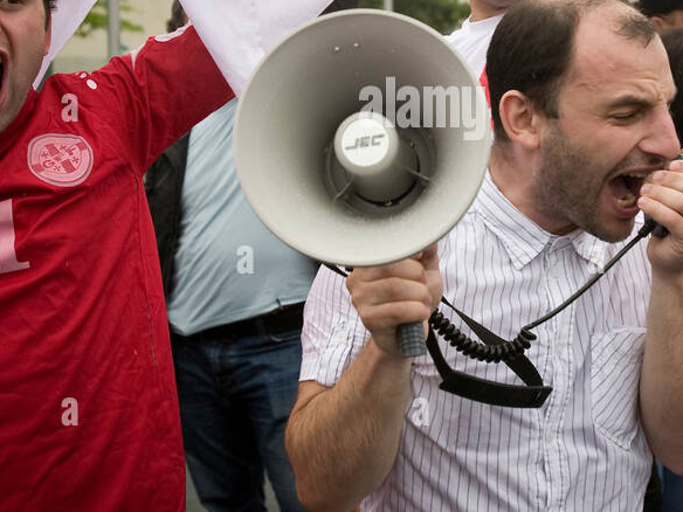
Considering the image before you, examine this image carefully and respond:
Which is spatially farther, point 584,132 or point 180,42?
point 180,42

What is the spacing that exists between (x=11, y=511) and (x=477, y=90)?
44.4 inches

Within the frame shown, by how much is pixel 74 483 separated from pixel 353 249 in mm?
839

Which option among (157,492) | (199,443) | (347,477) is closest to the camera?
(347,477)

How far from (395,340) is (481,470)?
0.39 m

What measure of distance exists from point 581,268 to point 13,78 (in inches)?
40.8

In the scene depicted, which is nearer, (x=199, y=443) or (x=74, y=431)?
(x=74, y=431)

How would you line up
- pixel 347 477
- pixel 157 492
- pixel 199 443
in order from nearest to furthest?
1. pixel 347 477
2. pixel 157 492
3. pixel 199 443

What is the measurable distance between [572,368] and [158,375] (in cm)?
77

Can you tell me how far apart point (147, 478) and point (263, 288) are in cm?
140

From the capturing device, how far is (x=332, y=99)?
1.53 metres

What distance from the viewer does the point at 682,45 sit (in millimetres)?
3301

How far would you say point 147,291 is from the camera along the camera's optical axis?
2.10 metres

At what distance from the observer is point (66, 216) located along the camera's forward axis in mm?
1994

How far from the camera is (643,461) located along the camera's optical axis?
1.90 metres

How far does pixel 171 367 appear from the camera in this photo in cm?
209

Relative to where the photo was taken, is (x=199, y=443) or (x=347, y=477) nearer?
(x=347, y=477)

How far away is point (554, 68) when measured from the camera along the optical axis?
1.76 metres

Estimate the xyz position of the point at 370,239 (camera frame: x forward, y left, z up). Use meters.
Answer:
(1.42, -0.04, 0.02)

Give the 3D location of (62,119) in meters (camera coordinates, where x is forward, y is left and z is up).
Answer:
(2.03, 0.51, 0.25)

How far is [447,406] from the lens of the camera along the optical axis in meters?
1.79

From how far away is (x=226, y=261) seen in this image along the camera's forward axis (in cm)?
343

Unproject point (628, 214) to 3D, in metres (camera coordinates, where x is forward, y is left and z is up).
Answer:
(1.74, -0.46, 0.07)
